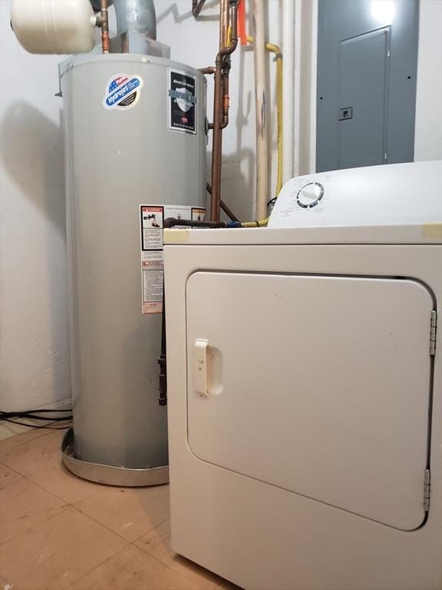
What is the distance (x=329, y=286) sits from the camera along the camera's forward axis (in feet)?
2.63

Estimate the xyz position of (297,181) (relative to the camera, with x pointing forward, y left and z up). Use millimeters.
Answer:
(1224, -226, 335)

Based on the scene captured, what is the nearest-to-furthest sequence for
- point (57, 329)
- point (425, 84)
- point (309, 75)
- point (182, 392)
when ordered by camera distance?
point (182, 392) → point (425, 84) → point (309, 75) → point (57, 329)

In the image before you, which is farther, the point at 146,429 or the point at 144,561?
the point at 146,429

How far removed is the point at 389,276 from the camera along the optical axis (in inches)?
29.2

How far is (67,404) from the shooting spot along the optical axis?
2016 mm

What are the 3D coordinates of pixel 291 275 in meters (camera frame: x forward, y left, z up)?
(0.85, -0.14, 0.04)

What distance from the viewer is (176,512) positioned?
1.09 m

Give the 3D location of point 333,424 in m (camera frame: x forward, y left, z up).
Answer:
(0.82, -0.22, -0.26)

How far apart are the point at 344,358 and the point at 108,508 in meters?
0.99

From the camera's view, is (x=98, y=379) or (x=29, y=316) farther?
(x=29, y=316)

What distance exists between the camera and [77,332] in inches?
58.9

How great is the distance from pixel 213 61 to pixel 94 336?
131 centimetres

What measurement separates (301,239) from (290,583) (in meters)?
0.76

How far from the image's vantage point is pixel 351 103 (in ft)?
4.79

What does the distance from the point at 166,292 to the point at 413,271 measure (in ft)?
1.88

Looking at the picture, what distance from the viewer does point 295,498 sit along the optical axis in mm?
893

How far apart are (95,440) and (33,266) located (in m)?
0.83

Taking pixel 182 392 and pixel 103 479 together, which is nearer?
pixel 182 392

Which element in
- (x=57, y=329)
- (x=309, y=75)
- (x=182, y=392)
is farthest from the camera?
(x=57, y=329)

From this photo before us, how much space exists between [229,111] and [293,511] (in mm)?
1570

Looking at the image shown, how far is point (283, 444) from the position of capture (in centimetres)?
89

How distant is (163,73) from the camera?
1.34 meters
